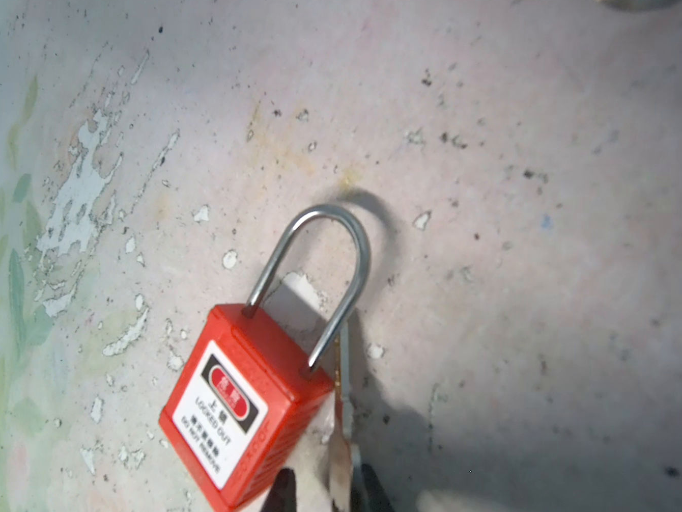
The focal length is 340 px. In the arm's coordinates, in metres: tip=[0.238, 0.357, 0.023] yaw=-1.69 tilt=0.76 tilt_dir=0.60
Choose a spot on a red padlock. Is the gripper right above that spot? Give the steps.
Red padlock: at (249, 394)
Going straight down, the gripper lands at: (325, 479)
Offset right in the image ≈ -0.015 m
Offset up in the image ≈ 0.023 m
Image right, in the arm's axes = (cos(yaw), sin(yaw)) = (cos(-1.69), sin(-1.69)) = (-0.119, -0.993)
Image up, in the arm's axes = (-sin(yaw), cos(yaw)) = (0.993, -0.119)
Move = offset right * image right + offset up * image up = -0.015 * (-0.119, -0.993) + 0.023 * (0.993, -0.119) = (0.025, 0.012) m
New position = tip + move = (0.238, 0.357) + (0.025, 0.012) = (0.263, 0.369) m
Distance to move = sqrt(0.025^2 + 0.012^2) = 0.028 m
Lined up (within 0.02 m)? 0.028 >= 0.02, so no
